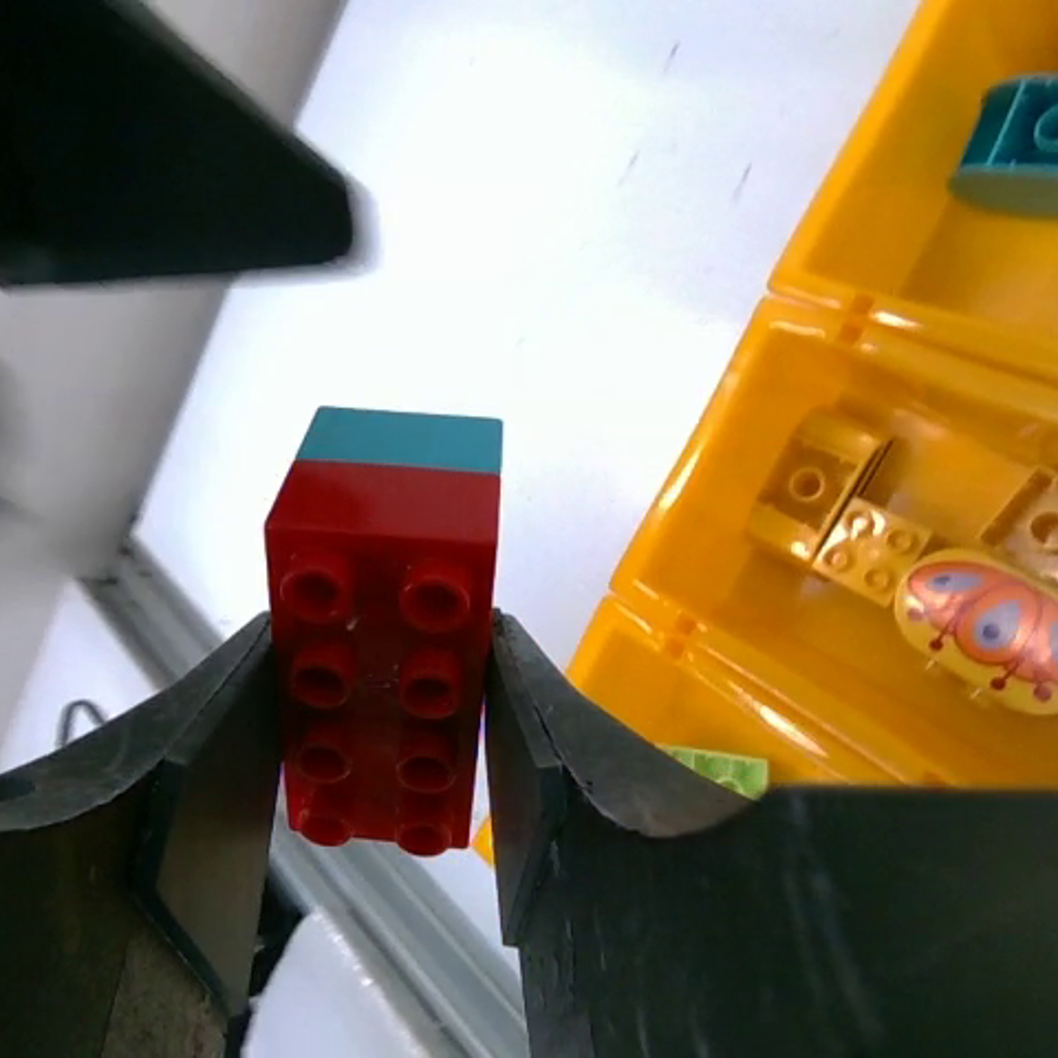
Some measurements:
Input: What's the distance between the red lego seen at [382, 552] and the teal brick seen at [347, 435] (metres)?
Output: 0.029 m
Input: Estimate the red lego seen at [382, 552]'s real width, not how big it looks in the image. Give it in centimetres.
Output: Roughly 3.0 cm.
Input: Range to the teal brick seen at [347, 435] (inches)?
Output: Depth: 5.4 in.
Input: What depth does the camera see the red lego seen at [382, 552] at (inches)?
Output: Approximately 4.5 in.
